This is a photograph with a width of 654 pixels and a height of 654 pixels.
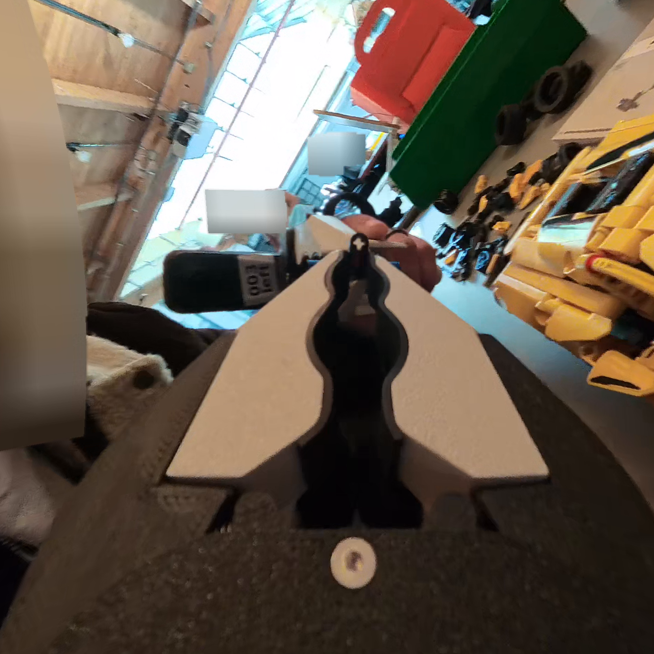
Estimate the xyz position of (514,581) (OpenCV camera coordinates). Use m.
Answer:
(0.024, 0.031, 0.048)

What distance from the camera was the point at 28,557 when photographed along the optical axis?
23.6cm

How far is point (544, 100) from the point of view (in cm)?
36.6

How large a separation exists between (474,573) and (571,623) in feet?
0.04

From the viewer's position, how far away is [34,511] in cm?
25.5

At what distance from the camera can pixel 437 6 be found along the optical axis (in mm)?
853

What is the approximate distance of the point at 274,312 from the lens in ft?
0.34

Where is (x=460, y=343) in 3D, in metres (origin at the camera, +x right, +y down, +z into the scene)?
(0.033, 0.004, 0.090)

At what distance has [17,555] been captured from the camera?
9.07 inches

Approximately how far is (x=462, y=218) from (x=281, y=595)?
0.49 m

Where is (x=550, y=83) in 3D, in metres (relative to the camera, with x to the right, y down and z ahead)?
(0.237, -0.257, 0.362)

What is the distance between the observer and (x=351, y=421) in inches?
14.52

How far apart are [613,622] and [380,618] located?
0.088 feet

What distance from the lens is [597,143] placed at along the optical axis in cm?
27.2

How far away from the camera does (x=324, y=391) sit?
8.1 centimetres
